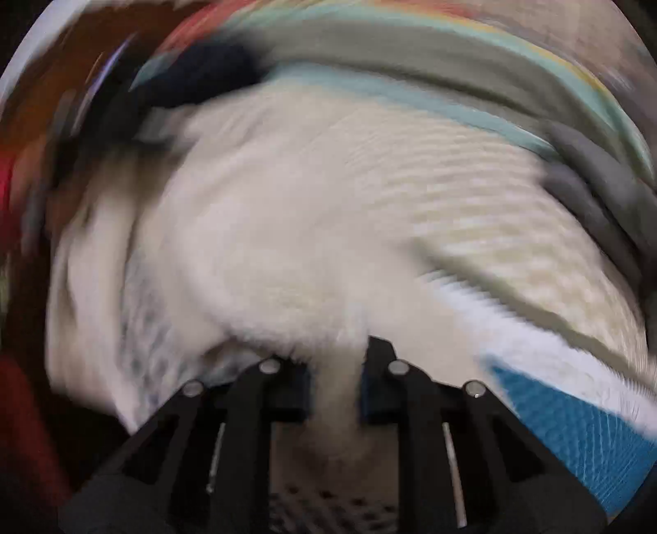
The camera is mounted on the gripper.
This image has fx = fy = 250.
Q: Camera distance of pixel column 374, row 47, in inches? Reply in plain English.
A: The distance between the lens and pixel column 374, row 47 is 16.7 in.
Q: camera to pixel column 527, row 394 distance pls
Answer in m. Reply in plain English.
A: The range from the camera to pixel column 527, row 394 is 0.129 m.
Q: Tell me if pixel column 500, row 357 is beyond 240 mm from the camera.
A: Nope.
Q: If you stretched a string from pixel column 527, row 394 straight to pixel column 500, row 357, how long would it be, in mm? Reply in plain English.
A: The straight-line distance between pixel column 527, row 394 and pixel column 500, row 357 is 43 mm.
